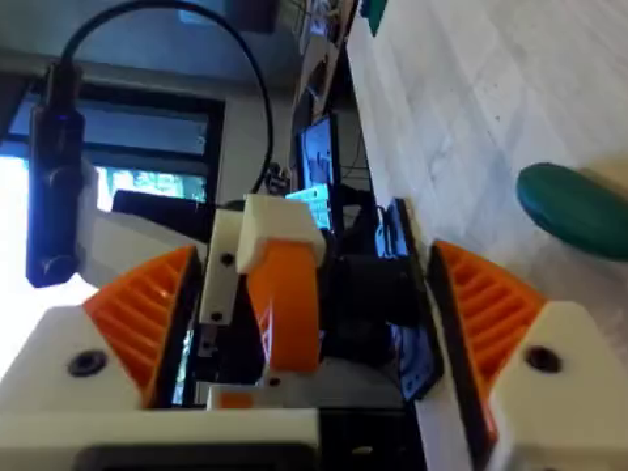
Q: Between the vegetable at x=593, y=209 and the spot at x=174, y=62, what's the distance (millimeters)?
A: Around 3344mm, point to point.
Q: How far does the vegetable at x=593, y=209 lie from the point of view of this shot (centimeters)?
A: About 22cm.
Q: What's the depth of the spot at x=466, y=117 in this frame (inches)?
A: Approximately 15in.
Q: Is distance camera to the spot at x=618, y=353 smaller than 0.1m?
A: No
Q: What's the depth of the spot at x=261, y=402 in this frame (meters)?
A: 0.31m from the camera.
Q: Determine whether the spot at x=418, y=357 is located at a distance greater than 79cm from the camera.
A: No
